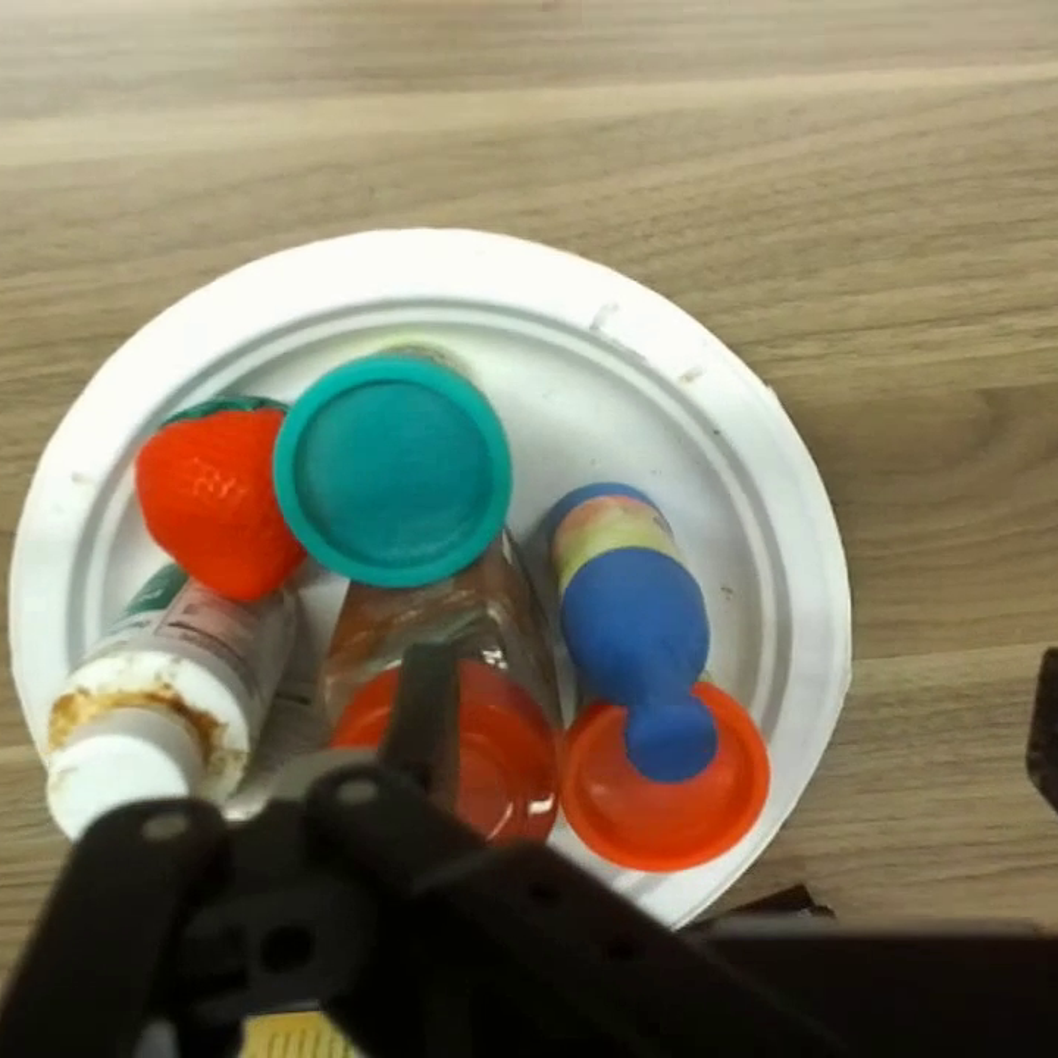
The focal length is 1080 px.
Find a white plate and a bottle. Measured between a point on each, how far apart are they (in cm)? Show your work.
White plate: pixel (631, 401), depth ≈ 27.8 cm
Bottle: pixel (160, 710), depth ≈ 21.5 cm
Gap across the image ≈ 12.1 cm
Depth gap = 27.8 - 21.5 = 6.3 cm
Straight-line distance = √(gap across the image² + depth gap²) = √(12.1² + 6.3²) = 13.6 cm
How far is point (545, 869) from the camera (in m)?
0.095
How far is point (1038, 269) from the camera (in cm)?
28.0
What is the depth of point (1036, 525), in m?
0.303
